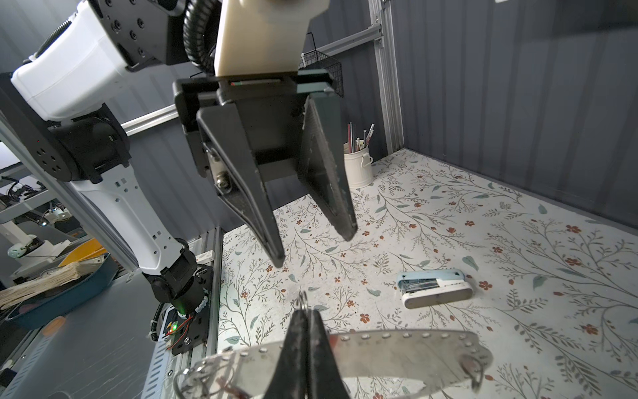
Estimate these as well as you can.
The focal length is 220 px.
Find the pale blue stapler. Give the pixel, then the depth in m. Don't guess: give not visible if it isn't shown.

<434, 288>, 0.36 m

